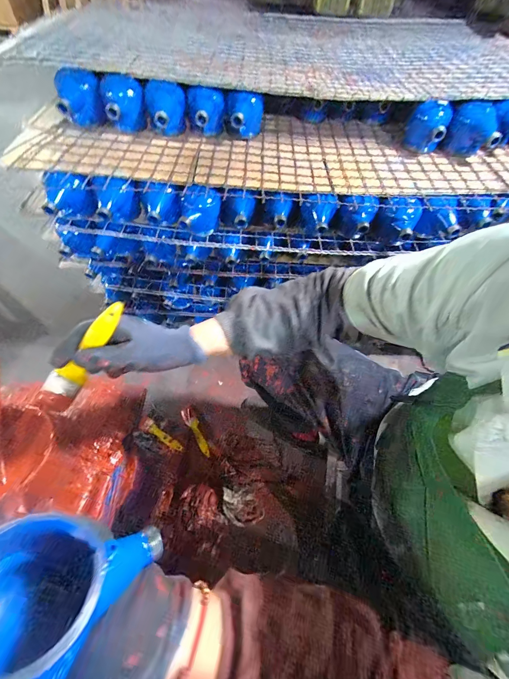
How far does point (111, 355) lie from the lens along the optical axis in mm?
308

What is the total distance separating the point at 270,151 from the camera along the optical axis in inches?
25.87

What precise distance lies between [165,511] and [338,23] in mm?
1362

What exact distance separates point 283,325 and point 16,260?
4.652 feet

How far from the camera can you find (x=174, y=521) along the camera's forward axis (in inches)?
26.46

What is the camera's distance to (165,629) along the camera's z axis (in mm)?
207

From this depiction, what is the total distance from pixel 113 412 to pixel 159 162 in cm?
50.5

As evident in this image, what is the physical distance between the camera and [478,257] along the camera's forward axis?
0.236 m

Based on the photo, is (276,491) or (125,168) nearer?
(125,168)

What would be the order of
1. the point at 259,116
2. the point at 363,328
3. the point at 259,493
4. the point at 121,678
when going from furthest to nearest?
1. the point at 259,493
2. the point at 259,116
3. the point at 363,328
4. the point at 121,678

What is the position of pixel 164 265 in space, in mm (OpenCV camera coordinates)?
(-224, -184, 708)

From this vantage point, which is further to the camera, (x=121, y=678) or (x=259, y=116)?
(x=259, y=116)

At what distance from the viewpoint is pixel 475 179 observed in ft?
2.035

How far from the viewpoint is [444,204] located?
0.570 meters

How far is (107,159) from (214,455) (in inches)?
28.80

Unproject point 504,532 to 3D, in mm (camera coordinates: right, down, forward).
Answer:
(175, 135, 199)

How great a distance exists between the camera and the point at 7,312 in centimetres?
109.4

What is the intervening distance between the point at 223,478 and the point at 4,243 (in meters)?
1.358

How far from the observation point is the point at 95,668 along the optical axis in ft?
0.573

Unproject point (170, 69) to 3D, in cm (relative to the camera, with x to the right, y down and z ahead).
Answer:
(-17.2, -55.3, 58.2)

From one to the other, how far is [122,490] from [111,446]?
8.9cm

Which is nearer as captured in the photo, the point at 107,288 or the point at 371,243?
the point at 371,243

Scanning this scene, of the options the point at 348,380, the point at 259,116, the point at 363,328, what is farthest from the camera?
the point at 259,116
